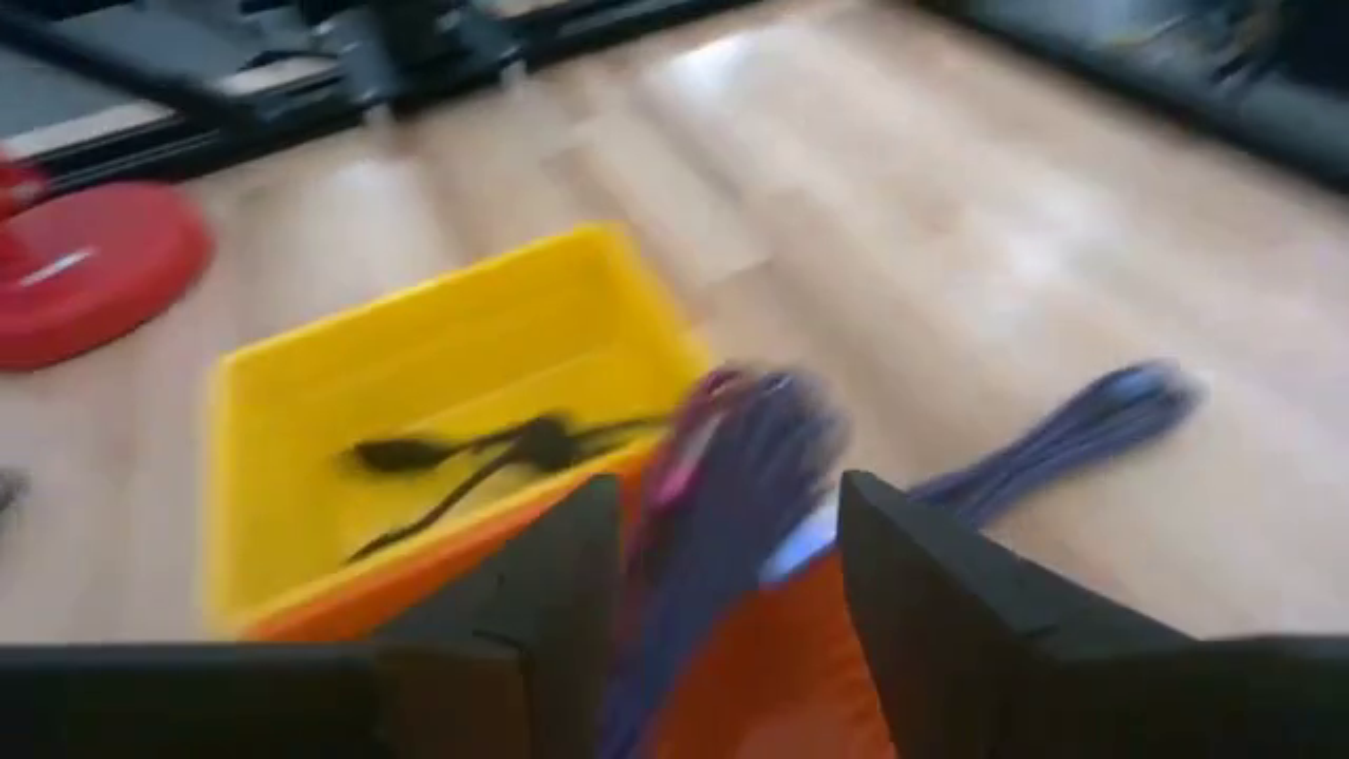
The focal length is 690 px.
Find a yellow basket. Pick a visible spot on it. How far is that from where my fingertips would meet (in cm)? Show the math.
Where the fingertips would meet: at (736, 500), depth: about 10.9 cm
Yellow basket: at (540, 334), depth: about 28.4 cm
Ahead = object depth - fingertip depth = 28.4 - 10.9 = 17.5 cm
Right of the fingertips: about -6.4 cm
Down from the fingertips: about -3.9 cm
Total distance = sqrt(ahead^2 + right^2 + down^2) = sqrt(17.5^2 + (-6.4)^2 + (-3.9)^2) = 19.0 cm
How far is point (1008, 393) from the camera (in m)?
0.279
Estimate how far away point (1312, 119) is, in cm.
35.6
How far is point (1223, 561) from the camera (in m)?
0.224
